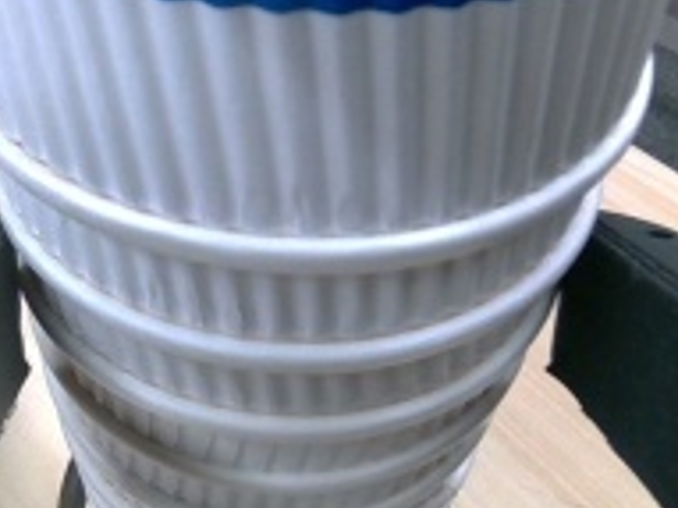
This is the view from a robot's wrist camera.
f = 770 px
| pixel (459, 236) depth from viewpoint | 0.06 m |
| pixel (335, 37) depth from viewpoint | 0.05 m |
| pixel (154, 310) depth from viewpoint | 0.07 m |
